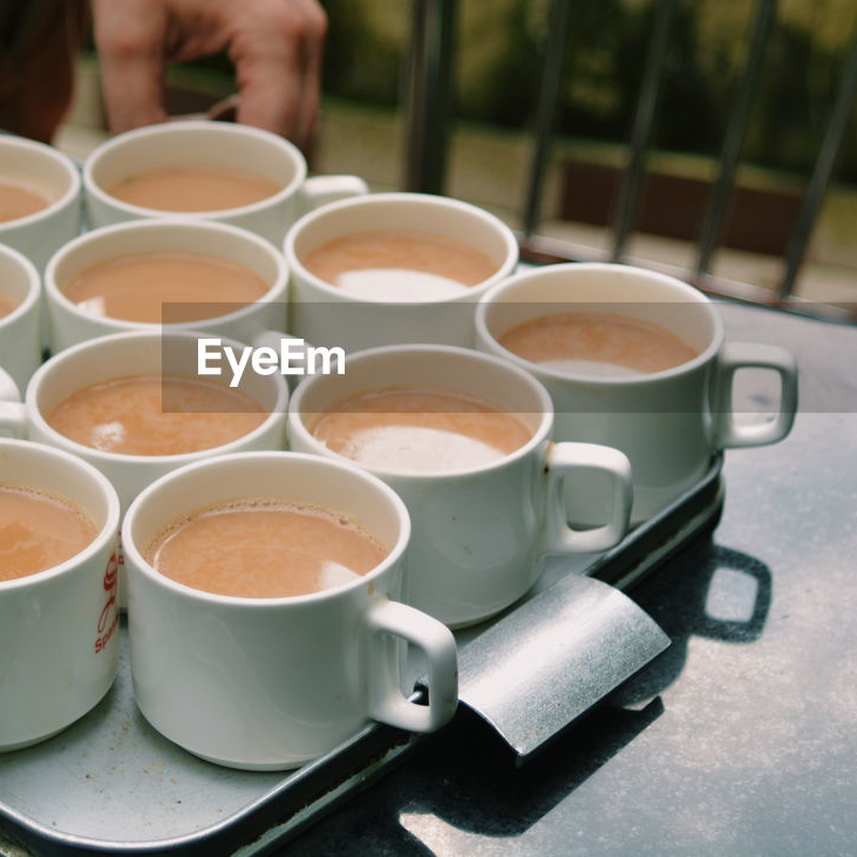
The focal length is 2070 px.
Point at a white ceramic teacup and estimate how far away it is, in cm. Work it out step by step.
Position in the image: (487, 498)
Opposite edges: (345, 369), (576, 552)
Size in the image = sqrt((576 - 345)^2 + (552 - 369)^2) = 295 px
Real size: about 8.8 cm
Distance = focal length * real size / size in the image = 2070 * 8.8 / 295 = 61.7 cm
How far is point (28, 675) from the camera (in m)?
0.560
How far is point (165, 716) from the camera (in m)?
0.570
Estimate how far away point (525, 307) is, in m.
0.719
